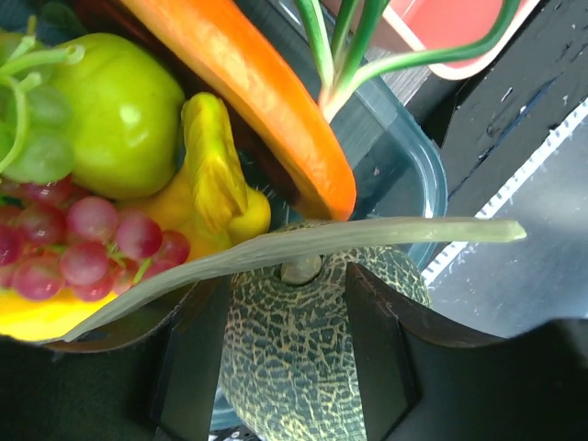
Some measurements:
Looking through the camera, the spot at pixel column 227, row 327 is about 158mm away.
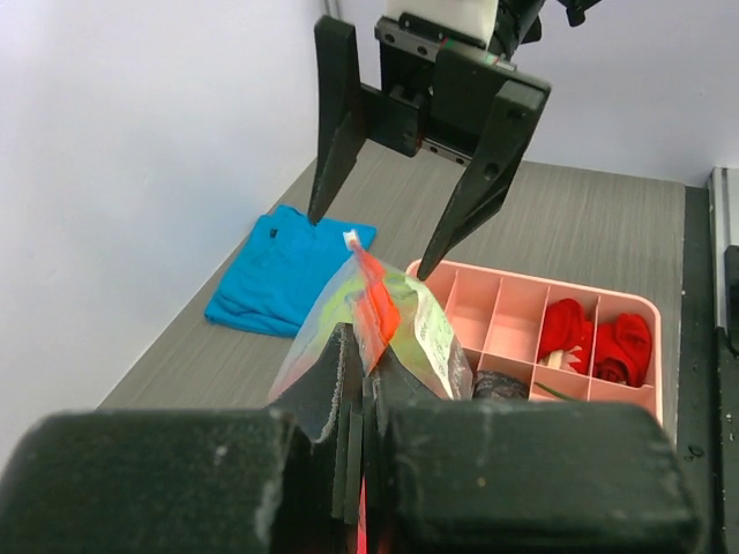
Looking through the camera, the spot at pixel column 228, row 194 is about 768mm away.
